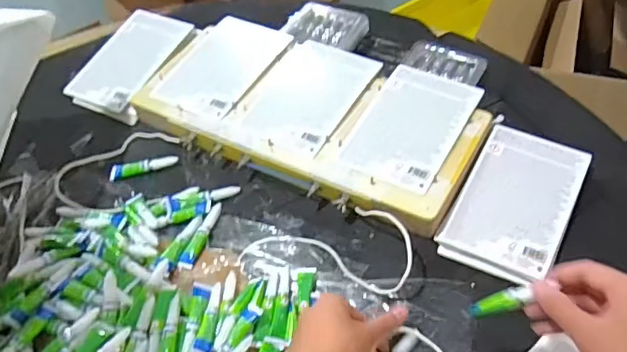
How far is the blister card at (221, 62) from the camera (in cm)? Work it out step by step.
Endpoints: (150, 95), (293, 38)
Physical size: about 20.2 cm
Apparent size = sqrt((293 - 150)^2 + (95 - 38)^2) = 154 px
Focal length: about 520 px
Depth = focal length * physical size / apparent size = 520 * 20.2 / 154 = 68.2 cm
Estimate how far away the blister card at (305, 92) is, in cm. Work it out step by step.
Endpoints: (229, 135), (382, 65)
Physical size: about 20.8 cm
Apparent size = sqrt((382 - 229)^2 + (135 - 65)^2) = 168 px
Depth = focal length * physical size / apparent size = 520 * 20.8 / 168 = 64.4 cm
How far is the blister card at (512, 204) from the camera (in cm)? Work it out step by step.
Endpoints: (535, 135), (484, 272)
Physical size: about 16.0 cm
Apparent size = sqrt((535 - 484)^2 + (272 - 135)^2) = 146 px
Depth = focal length * physical size / apparent size = 520 * 16.0 / 146 = 57.0 cm
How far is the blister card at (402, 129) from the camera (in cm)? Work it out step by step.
Endpoints: (439, 76), (378, 181)
Physical size: about 14.2 cm
Apparent size = sqrt((439 - 378)^2 + (181 - 76)^2) = 121 px
Depth = focal length * physical size / apparent size = 520 * 14.2 / 121 = 61.0 cm
